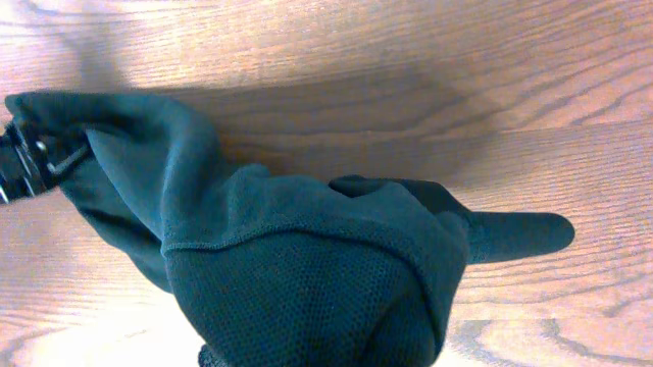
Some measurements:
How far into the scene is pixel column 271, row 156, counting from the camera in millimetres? The distance between the lens and pixel column 271, row 156 is 368 millimeters.
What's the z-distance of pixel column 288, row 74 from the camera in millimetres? Pixel column 288, row 74 sits 374 millimeters from the camera.
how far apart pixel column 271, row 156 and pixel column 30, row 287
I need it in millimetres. Between pixel column 271, row 156 and pixel column 30, row 287, the distance is 348 millimeters.
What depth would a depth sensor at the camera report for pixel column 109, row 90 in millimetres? The depth of pixel column 109, row 90 is 412 millimeters.
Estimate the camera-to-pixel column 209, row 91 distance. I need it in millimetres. The camera is separated from pixel column 209, row 91 by 388 millimeters.
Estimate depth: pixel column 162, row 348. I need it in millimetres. The camera sees pixel column 162, row 348 at a depth of 370 millimeters.
